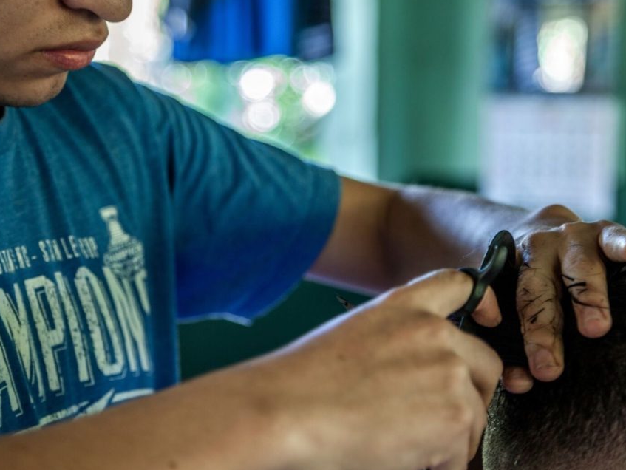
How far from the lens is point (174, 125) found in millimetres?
1533

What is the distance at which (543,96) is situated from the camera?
5220mm

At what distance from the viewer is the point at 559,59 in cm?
516

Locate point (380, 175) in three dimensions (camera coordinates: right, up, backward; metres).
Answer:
(0.39, 0.35, -5.02)

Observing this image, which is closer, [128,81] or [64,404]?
[64,404]

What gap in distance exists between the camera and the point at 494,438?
3.66 ft

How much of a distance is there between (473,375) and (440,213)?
74 cm

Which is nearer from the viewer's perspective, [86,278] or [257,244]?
[86,278]

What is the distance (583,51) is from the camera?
5.09 metres

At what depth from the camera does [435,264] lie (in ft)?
4.93

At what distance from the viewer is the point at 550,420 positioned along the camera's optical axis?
3.43 feet

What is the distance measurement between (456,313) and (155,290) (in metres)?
0.73

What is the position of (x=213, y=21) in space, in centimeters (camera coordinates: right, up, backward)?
(-47, 101, -408)

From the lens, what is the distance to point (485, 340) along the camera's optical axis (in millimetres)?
1035

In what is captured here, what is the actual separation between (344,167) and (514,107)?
3.67 ft

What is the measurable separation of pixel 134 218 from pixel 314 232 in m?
0.34

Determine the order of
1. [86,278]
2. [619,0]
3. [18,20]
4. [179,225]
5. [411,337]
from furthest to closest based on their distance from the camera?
[619,0] → [179,225] → [86,278] → [18,20] → [411,337]

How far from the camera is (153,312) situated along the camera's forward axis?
1.47 m

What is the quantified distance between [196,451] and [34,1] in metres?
0.66

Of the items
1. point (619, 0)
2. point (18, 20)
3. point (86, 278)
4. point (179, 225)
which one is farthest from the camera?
point (619, 0)

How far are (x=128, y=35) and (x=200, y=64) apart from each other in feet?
1.63

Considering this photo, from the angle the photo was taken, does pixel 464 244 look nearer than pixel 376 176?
Yes

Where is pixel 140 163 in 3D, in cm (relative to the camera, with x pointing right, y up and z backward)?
(-30, 12, -147)
